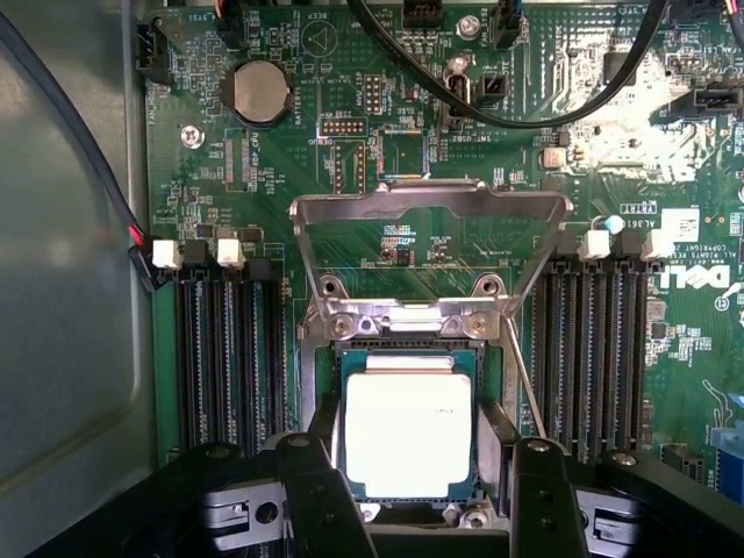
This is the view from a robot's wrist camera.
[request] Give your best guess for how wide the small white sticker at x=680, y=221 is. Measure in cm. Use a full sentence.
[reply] The small white sticker at x=680, y=221 is roughly 1.3 centimeters across.
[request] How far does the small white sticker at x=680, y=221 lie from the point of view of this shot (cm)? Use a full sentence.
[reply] The distance between the lens and the small white sticker at x=680, y=221 is 15.8 centimeters.
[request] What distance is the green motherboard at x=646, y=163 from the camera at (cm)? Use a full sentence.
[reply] Looking through the camera, the green motherboard at x=646, y=163 is about 15.7 centimeters away.
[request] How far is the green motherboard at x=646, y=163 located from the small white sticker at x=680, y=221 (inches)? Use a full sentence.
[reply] A straight line from the green motherboard at x=646, y=163 to the small white sticker at x=680, y=221 would be 0.9 inches long.
